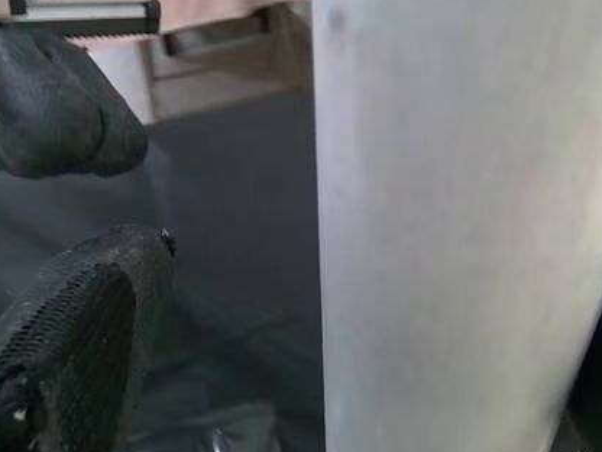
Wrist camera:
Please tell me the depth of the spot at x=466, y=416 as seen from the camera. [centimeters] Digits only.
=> 7.3
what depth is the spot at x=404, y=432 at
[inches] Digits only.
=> 3.0
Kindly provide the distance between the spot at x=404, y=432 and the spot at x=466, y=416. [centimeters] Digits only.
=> 0.9
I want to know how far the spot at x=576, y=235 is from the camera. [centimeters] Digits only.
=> 5.9
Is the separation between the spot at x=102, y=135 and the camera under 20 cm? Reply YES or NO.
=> YES.
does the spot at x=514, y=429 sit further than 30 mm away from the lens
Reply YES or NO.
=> YES.
